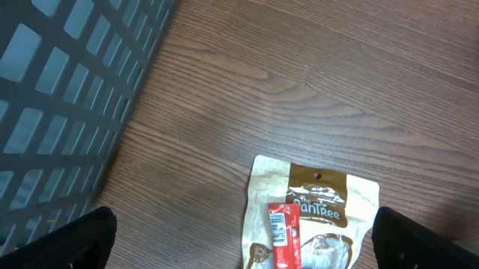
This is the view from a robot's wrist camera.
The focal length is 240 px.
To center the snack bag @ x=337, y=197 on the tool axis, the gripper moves 4 inches to the right and 4 inches down.
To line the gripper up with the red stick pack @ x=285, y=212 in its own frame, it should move 2 inches to the right and 5 inches down.
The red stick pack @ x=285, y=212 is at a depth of 10 inches.
